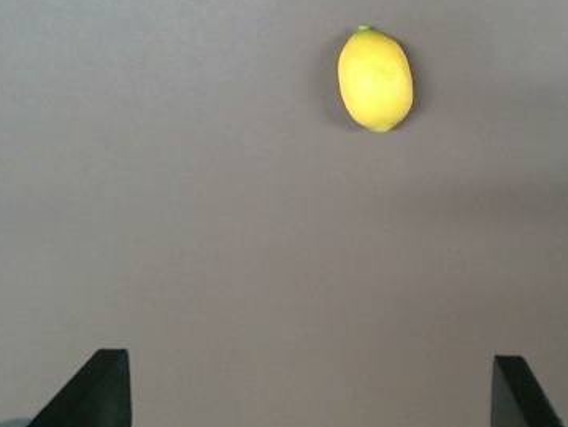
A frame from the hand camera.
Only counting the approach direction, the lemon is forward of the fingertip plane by 35 cm.
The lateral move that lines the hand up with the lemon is 3 cm right.
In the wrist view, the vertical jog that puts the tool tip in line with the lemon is 9 cm up.
